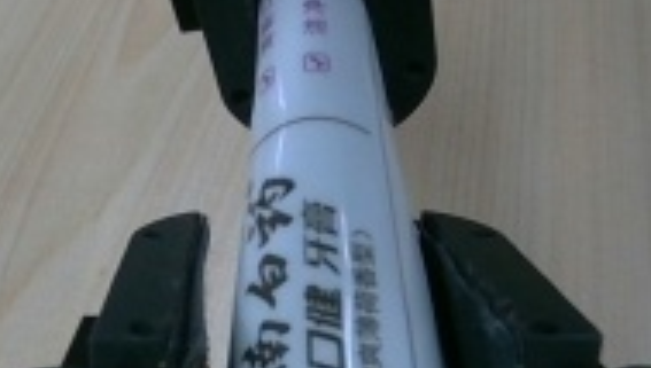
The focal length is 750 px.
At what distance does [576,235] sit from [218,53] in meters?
0.096

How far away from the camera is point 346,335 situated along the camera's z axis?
7.0 cm

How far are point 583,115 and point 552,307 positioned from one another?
127 millimetres

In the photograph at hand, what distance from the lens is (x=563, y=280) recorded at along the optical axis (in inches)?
6.54

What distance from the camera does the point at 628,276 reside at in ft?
0.541

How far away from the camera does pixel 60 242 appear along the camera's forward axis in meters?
0.184

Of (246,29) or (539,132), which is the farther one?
(539,132)

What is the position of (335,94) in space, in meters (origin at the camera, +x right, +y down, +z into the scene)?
(0.001, -0.010, 0.085)

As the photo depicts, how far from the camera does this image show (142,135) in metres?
0.204

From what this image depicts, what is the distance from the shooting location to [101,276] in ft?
0.580

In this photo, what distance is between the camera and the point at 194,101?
0.210m

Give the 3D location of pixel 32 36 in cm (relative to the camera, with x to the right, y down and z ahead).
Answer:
(-9.5, -4.8, 23.5)

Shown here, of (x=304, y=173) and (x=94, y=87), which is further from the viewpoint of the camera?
(x=94, y=87)

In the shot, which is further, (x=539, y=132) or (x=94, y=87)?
(x=94, y=87)

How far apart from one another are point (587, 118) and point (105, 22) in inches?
5.73

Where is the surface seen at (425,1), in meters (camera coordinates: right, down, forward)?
(0.014, -0.026, 0.110)

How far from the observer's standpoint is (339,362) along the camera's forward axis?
0.068 meters

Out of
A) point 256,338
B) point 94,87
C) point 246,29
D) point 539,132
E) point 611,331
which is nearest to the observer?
point 256,338

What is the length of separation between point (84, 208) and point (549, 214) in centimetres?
11.4

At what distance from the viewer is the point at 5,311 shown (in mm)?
173

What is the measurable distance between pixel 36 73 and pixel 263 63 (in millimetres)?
153

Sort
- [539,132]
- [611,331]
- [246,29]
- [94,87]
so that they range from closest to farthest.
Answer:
[246,29] < [611,331] < [539,132] < [94,87]
